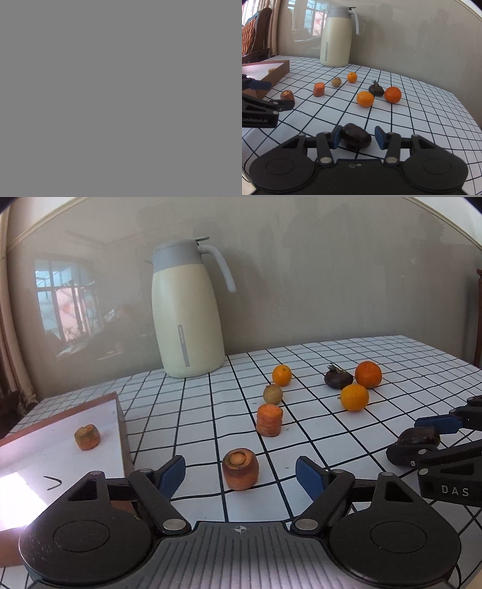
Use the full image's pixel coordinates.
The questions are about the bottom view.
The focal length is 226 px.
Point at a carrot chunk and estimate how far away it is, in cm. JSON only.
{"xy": [240, 468], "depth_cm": 16.7}
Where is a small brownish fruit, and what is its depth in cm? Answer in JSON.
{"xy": [273, 394], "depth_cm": 28.9}
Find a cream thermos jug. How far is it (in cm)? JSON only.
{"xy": [186, 317], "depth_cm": 37.7}
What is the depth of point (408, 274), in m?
0.507
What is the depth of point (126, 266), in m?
0.421
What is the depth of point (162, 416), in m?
0.311
